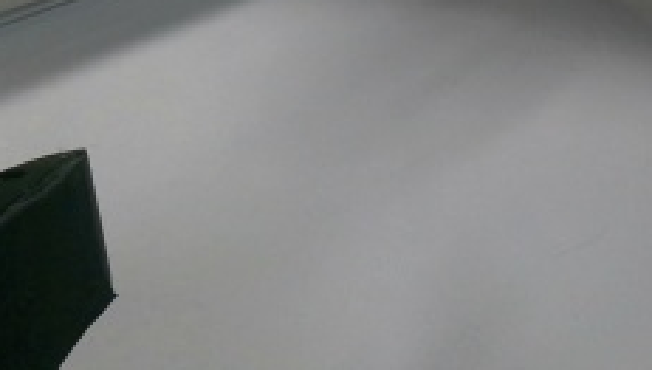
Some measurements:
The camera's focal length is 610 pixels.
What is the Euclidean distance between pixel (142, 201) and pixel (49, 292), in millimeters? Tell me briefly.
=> About 113 millimetres.
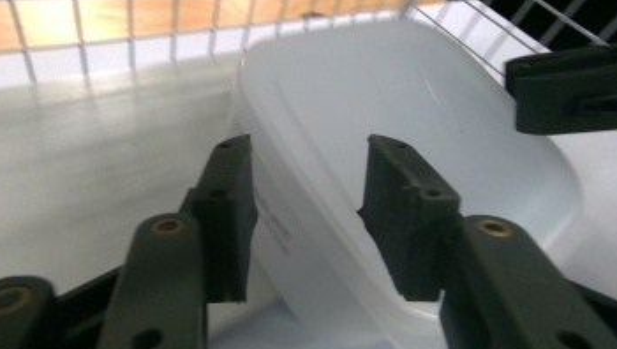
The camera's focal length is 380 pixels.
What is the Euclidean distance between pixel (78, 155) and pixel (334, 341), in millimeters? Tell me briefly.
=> About 140 millimetres.
